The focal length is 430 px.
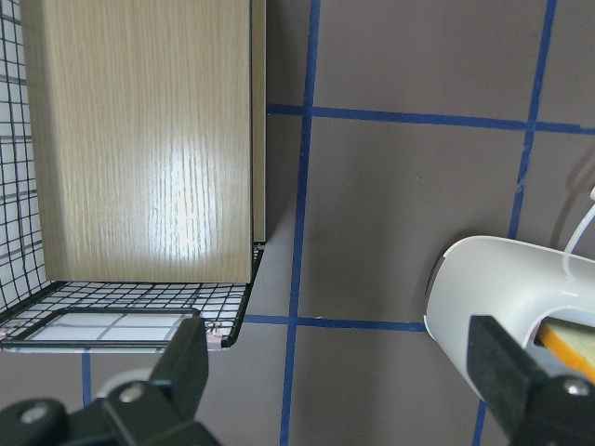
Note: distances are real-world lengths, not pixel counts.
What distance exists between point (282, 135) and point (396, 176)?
134 millimetres

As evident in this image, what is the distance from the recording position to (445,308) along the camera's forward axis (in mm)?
432

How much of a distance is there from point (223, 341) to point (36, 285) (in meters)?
0.239

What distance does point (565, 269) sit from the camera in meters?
0.351

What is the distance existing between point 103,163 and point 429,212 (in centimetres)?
33.5

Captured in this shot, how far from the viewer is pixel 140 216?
0.377 metres

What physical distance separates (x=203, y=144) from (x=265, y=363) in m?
0.267

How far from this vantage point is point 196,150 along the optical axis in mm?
376

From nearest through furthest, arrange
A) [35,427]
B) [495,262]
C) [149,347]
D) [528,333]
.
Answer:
1. [35,427]
2. [149,347]
3. [528,333]
4. [495,262]

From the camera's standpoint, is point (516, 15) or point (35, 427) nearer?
point (35, 427)

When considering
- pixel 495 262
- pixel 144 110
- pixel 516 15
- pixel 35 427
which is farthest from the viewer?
pixel 516 15

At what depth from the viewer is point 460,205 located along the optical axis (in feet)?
1.584

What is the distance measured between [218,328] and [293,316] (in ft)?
0.600

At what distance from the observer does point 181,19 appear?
0.361 meters

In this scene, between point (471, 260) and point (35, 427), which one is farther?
point (471, 260)

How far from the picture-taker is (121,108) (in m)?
0.364

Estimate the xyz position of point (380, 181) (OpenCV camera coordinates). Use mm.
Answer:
(90, -48, 478)

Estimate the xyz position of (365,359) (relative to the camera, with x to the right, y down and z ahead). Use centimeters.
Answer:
(7.7, 15.7, 50.3)

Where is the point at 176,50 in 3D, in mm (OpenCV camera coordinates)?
(-104, -147, 363)

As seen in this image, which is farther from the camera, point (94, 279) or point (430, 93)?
point (430, 93)

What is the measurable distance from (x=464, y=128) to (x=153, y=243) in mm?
345

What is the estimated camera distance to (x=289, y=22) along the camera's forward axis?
1.491 feet

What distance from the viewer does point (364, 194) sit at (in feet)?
1.573
